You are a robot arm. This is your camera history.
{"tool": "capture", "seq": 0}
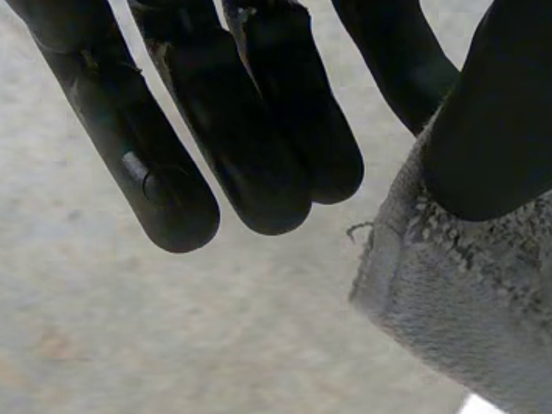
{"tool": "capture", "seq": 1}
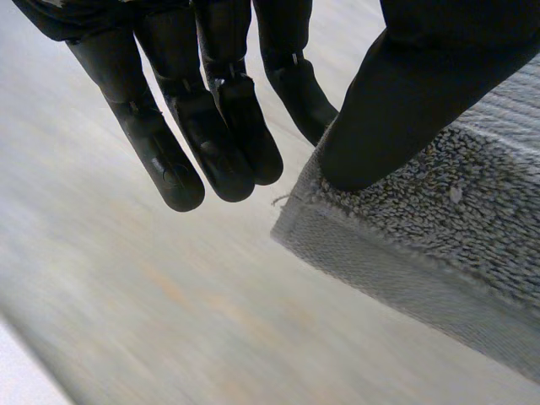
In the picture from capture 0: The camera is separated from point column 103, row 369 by 662mm.
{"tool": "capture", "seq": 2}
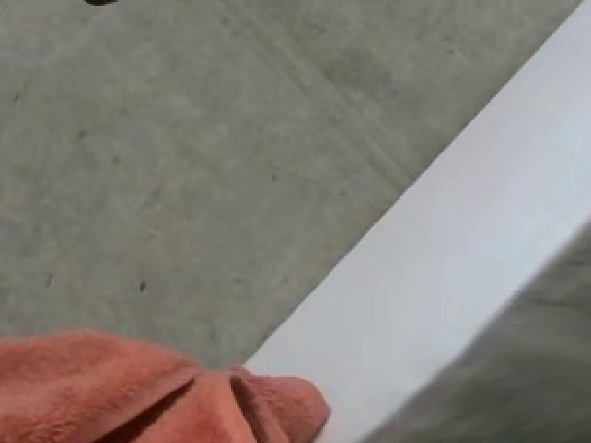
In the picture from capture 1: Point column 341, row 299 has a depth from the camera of 500mm.
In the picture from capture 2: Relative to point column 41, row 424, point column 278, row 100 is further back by 328mm.
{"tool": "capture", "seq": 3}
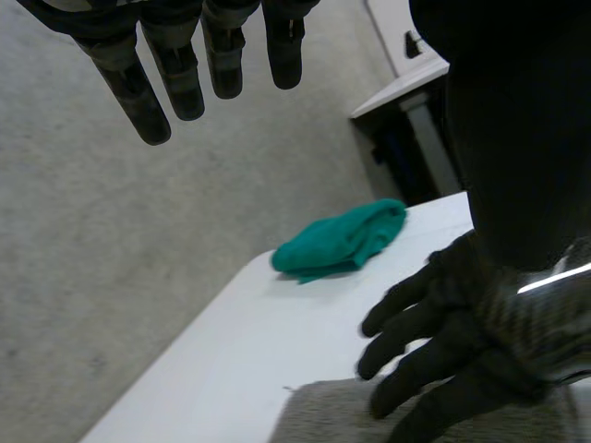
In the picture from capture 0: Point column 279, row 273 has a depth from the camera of 709mm.
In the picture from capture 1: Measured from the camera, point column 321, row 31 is 645mm away.
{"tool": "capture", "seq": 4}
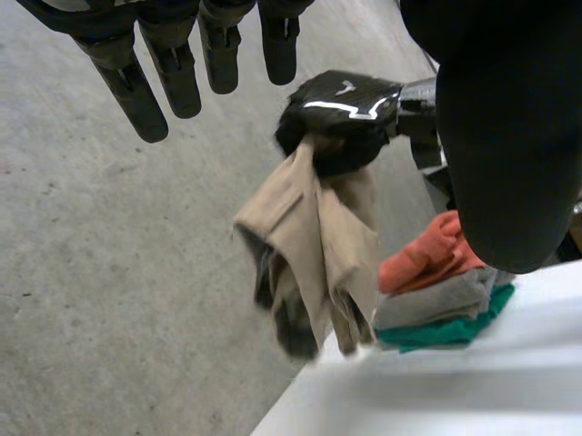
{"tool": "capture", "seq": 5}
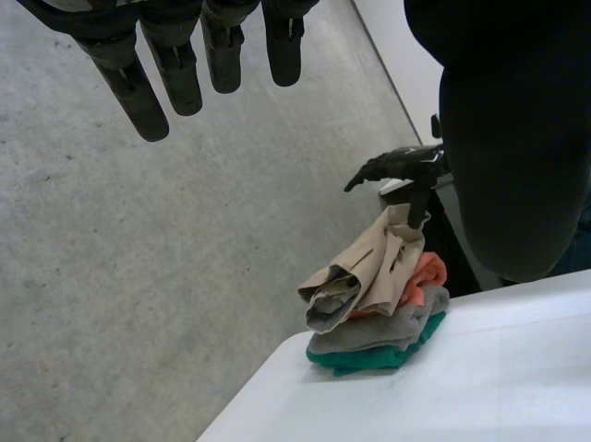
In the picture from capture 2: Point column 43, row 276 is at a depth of 585mm.
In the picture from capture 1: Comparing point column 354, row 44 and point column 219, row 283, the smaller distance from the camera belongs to point column 219, row 283.
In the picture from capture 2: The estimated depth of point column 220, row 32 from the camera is 605mm.
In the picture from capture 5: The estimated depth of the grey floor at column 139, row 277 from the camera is 716mm.
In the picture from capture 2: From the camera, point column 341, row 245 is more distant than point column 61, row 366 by 290mm.
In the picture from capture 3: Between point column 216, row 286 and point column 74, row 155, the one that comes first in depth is point column 74, row 155.
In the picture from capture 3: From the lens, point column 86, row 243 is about 628mm away.
